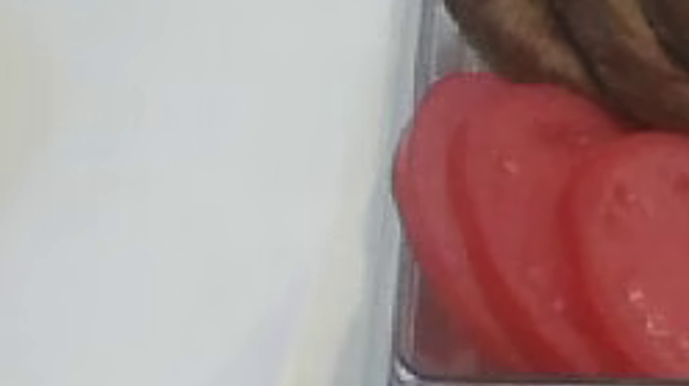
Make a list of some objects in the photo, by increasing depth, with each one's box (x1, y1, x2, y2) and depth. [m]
1. red tomato slice: [395, 72, 528, 369], 0.274 m
2. red tomato slice: [447, 86, 625, 375], 0.299 m

